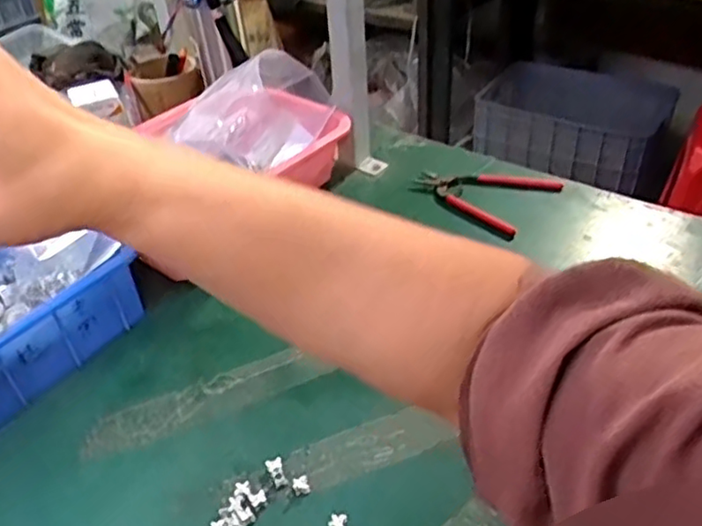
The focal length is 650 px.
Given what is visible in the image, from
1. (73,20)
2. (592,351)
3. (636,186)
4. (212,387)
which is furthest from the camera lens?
(73,20)

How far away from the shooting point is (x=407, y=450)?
494mm

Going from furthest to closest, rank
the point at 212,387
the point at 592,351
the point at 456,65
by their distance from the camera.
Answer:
the point at 456,65 → the point at 212,387 → the point at 592,351

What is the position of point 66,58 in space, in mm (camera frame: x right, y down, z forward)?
(-378, -271, 862)

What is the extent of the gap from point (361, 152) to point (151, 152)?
1.826 ft

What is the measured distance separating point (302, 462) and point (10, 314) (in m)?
0.297

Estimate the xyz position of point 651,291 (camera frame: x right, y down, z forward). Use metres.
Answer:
(0.127, 0.012, 0.275)

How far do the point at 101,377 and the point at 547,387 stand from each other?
44.3 cm

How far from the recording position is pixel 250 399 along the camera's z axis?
548mm

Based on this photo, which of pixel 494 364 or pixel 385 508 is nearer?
pixel 494 364

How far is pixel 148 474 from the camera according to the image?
1.655ft

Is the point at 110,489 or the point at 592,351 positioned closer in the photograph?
the point at 592,351

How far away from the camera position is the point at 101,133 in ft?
0.827

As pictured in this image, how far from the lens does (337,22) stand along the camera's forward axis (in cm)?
70.0

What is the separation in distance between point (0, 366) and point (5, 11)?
64.30 inches

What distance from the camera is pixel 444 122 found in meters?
1.879

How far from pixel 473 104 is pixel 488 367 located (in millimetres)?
1634

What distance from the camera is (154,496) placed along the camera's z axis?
0.489 metres

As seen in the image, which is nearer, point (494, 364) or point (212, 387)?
point (494, 364)

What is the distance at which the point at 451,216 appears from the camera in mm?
733

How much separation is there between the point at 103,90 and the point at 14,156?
58.6cm

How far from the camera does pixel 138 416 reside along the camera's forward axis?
0.548m

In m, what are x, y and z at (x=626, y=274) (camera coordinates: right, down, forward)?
(0.119, 0.005, 0.281)
